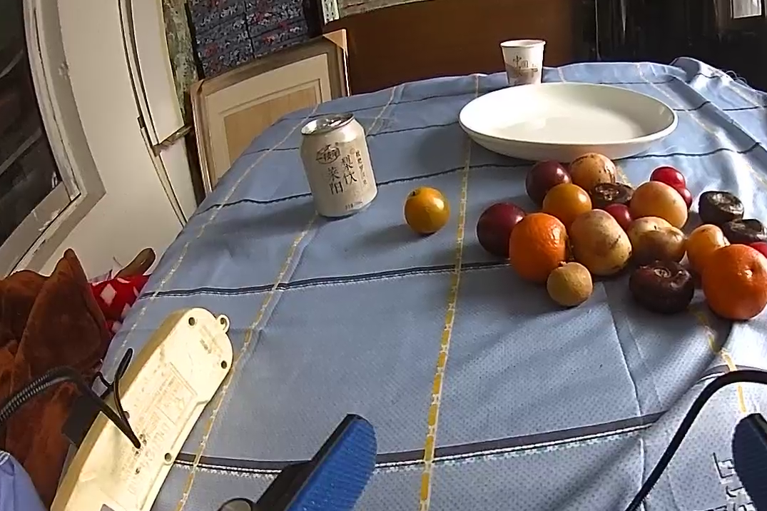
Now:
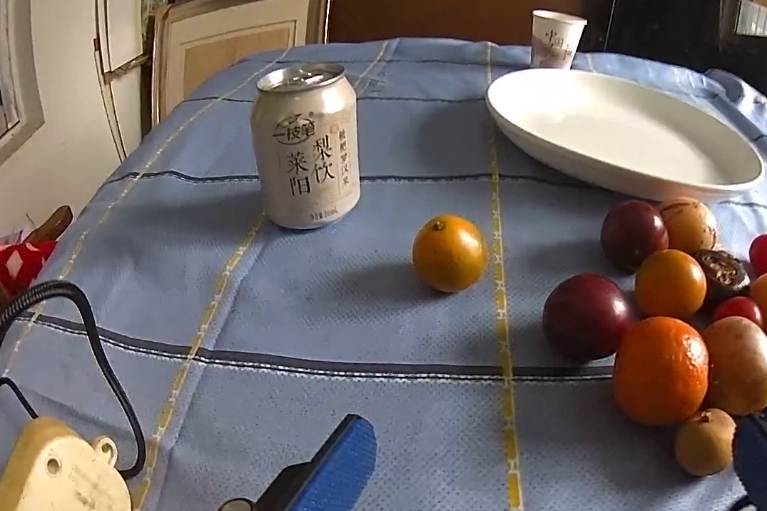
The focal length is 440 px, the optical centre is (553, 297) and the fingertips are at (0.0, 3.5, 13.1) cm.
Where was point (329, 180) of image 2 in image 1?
[354, 183]
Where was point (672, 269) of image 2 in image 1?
[563, 194]
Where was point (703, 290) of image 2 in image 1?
[589, 205]
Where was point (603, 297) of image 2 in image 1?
[510, 215]
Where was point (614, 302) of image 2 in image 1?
[517, 217]
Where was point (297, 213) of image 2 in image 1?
[337, 206]
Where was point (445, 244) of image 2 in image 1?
[420, 202]
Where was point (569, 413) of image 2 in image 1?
[493, 282]
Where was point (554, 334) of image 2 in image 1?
[484, 241]
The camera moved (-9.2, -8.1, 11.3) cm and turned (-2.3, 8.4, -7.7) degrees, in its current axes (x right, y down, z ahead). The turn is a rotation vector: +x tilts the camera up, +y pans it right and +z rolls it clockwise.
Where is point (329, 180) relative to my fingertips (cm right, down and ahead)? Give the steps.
In image 1: (354, 183)
Lens distortion: too large to triangulate
Depth by eye: about 22.0 cm
Right of the camera: about -12.7 cm
Down from the camera: about -6.6 cm
Offset = (right, down, depth) - fingertips = (-12.7, -6.6, 22.0) - (0.0, 3.5, 13.1) = (-12.7, -10.1, 8.9) cm
If I closed now, would that point be between the fingertips? no
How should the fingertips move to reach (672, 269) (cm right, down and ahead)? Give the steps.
In image 1: (563, 194)
Lens distortion: small
With the camera's turn undone = (563, 194) rotated by (2.3, -8.4, 7.7) degrees = (513, 173)
Parallax in x = 513 - 672 = -159 px
Pixels from centre = 513 - 553 = -40 px
Depth = (focal length * move right - pixels from centre * move ahead) / parallax = (440 * (-9.2) - (-40) * 11.3) / (-159) = (-4048 - (-452)) / (-159) = -3596 / (-159) = 22.6 cm
Right of the camera: about 6.3 cm
Down from the camera: about -1.5 cm
Offset = (right, down, depth) - fingertips = (6.3, -1.5, 22.6) - (0.0, 3.5, 13.1) = (6.3, -5.0, 9.5) cm
If I closed now, would that point be between the fingertips? no
